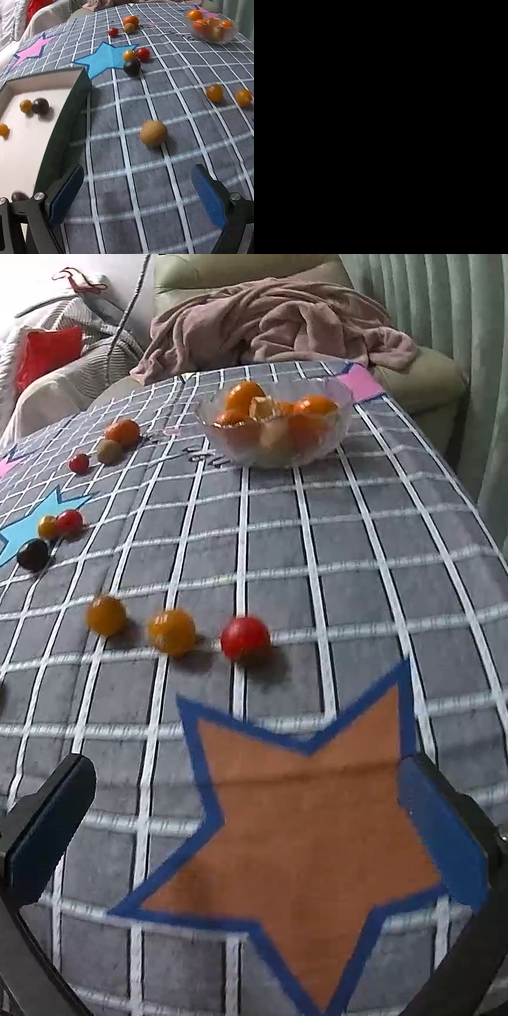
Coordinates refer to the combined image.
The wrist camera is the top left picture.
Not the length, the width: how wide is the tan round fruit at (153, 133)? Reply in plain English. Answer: 1.0in
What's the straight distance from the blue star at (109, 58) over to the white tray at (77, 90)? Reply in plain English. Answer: Around 4.2in, point to point.
